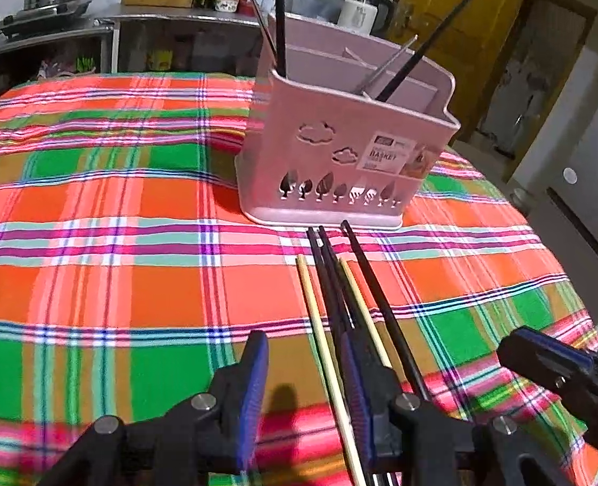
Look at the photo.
- How far is the spot at pixel (142, 347) from me, looking through this camera (inches)? Answer in a sentence.
- I'd estimate 5.9 in.
- How far is the spot at pixel (324, 99) from me, looking through this camera (inches)? Answer in a sentence.
- I'd estimate 7.1 in.
- How far is the spot at pixel (239, 391) from me, looking through this camera (inches)? Answer in a sentence.
- I'd estimate 3.3 in.
- How far is the spot at pixel (130, 450) from me, looking through this camera (inches)? Answer in a sentence.
- I'd estimate 2.4 in.
- How far is the spot at pixel (490, 112) from me, looking through this camera (inches)? Answer in a sentence.
- I'd estimate 115.9 in.
